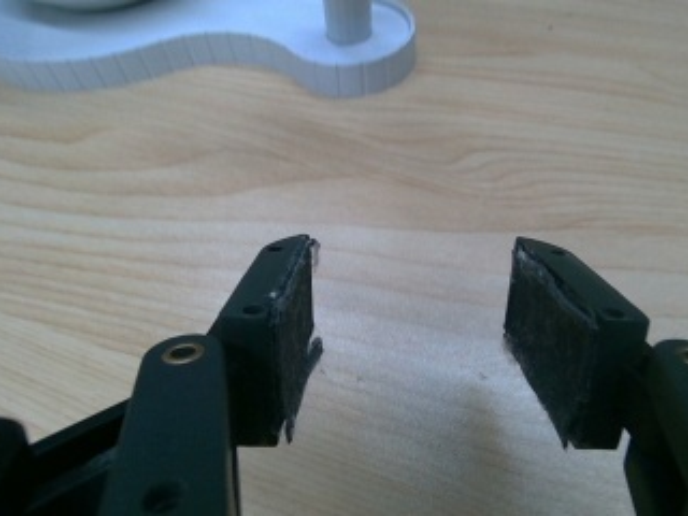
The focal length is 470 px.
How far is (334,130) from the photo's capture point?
188 millimetres

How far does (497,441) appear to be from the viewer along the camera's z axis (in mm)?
115

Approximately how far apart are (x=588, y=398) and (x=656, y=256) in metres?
0.092

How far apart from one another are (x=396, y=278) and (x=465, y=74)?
0.109 m

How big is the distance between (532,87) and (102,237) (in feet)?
0.582

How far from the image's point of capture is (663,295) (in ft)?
0.433

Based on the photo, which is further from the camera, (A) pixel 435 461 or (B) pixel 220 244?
(B) pixel 220 244

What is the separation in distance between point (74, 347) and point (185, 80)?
0.429 feet

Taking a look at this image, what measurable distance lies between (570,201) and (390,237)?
6.4 centimetres

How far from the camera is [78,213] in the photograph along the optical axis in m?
0.175

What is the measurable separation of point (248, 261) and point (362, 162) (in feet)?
0.188

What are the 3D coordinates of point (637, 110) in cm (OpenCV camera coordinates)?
(11.7, -5.9, 17.8)

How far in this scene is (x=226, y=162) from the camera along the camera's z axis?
184mm

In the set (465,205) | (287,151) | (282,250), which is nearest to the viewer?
(282,250)

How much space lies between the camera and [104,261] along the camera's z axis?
0.530 feet

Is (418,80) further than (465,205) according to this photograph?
Yes

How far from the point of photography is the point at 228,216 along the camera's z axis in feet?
0.550

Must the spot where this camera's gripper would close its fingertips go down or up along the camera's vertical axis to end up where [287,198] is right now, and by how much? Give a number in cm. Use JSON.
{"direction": "up", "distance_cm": 2.8}

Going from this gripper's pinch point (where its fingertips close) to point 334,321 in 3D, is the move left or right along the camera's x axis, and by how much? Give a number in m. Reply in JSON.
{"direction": "left", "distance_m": 0.019}

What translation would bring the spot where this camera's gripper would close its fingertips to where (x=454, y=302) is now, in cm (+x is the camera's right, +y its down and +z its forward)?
(1.7, 0.7, 2.7)

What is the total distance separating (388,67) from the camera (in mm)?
193

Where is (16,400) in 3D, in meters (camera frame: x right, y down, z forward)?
(-0.091, 0.040, 0.136)

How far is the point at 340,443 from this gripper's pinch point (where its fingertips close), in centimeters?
4.5

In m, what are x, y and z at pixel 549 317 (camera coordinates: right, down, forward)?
(0.037, 0.011, 0.083)

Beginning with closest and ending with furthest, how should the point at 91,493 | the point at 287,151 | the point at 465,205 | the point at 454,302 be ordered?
the point at 91,493, the point at 454,302, the point at 465,205, the point at 287,151

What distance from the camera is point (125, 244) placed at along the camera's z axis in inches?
6.50

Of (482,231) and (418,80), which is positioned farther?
(418,80)
